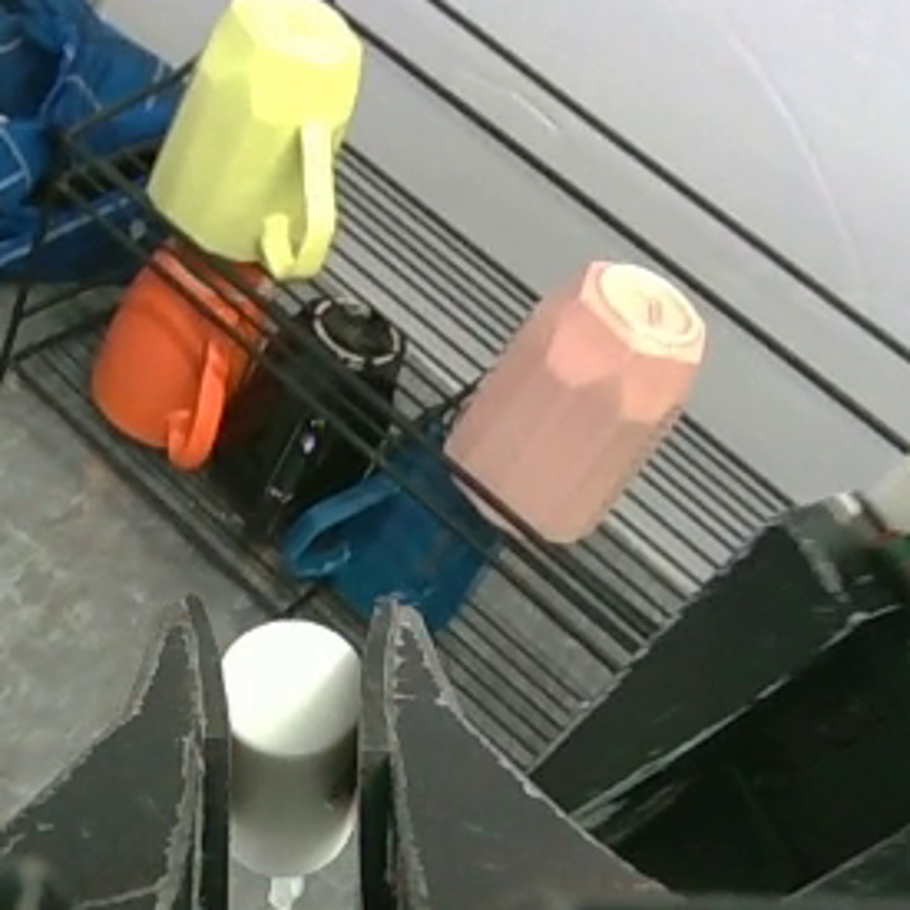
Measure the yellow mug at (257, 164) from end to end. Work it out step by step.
Real size: about 12.8 cm
Edge pixels: (223, 257), (320, 0)
Size in pixels = sqrt((320 - 223)^2 + (257 - 0)^2) = 275 px
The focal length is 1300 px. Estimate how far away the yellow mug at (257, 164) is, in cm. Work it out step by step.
Distance = focal length * real size / size in pixels = 1300 * 12.8 / 275 = 60.5 cm
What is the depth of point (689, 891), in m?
0.230
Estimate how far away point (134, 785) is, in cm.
9.3
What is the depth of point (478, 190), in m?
0.870
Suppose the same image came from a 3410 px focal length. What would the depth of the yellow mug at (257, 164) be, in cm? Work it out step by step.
Distance = focal length * real size / size in pixels = 3410 * 12.8 / 275 = 158.7 cm
